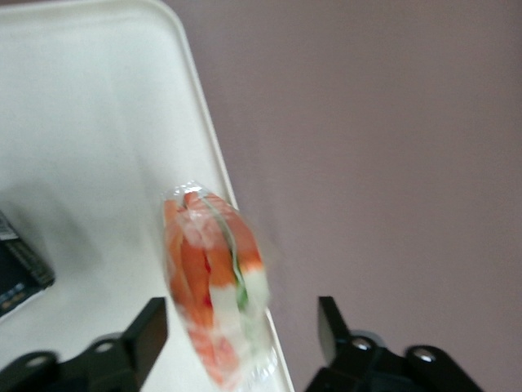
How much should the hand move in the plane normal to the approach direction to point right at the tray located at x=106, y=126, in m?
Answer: Move 0.111 m left and 0.095 m up.
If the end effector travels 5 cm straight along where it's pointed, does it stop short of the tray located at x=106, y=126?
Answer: Yes.
